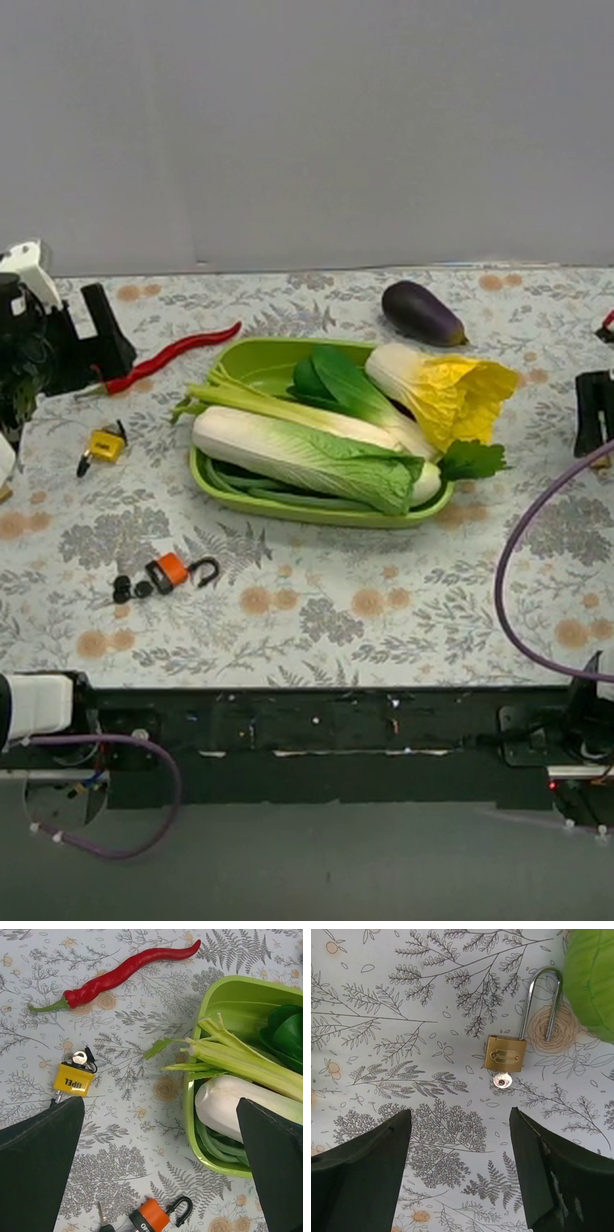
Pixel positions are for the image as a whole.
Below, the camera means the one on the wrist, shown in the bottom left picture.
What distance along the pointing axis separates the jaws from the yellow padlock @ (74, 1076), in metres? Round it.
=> 0.13 metres from the fingertips.
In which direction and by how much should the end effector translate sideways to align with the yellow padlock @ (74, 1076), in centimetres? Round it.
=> That's 12 centimetres left.
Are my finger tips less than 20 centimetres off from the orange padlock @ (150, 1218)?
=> No.
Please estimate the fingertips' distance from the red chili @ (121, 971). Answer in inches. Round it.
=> About 12 inches from the red chili @ (121, 971).
